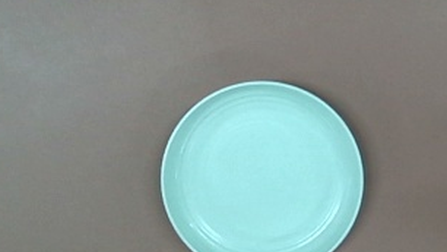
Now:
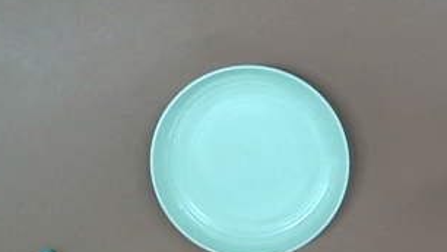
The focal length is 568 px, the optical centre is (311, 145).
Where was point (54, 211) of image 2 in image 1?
[61, 226]
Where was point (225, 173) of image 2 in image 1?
[237, 190]
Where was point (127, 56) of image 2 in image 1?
[139, 70]
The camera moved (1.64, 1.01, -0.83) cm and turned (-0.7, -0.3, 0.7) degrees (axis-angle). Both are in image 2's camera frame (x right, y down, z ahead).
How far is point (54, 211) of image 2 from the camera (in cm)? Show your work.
In image 1: (61, 226)
Lens distortion: small
Without the rotation = (61, 226) rotated by (0.7, 0.3, -0.7) degrees = (66, 222)
Shift in x = 66 − 54 = 12 px
Pixels from centre = 66 − 311 = -245 px
Depth = (focal length × move right − pixels from centre × move ahead) / shift = (568 × 1.64 − (-245) × (-0.83)) / 12 = (931.52 − 203.35) / 12 = 728.17 / 12 = 60.7 cm
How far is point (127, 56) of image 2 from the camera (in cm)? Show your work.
In image 1: (139, 70)
Lens distortion: small
Without the rotation = (139, 70) rotated by (0.7, 0.3, -0.7) degrees = (141, 65)
Shift in x = 141 − 127 = 14 px
Pixels from centre = 141 − 311 = -170 px
Depth = (focal length × move right − pixels from centre × move ahead) / shift = (568 × 1.64 − (-170) × (-0.83)) / 14 = (931.52 − 141.1) / 14 = 790.42 / 14 = 56.5 cm
